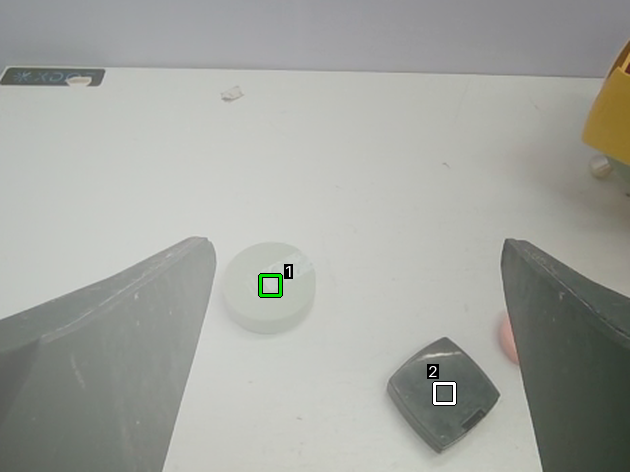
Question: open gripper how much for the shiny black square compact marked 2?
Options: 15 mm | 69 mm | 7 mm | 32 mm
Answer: 69 mm

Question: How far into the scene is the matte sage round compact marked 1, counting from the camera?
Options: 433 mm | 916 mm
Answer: 433 mm

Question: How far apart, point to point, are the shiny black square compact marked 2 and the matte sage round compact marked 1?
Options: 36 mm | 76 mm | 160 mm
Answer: 160 mm

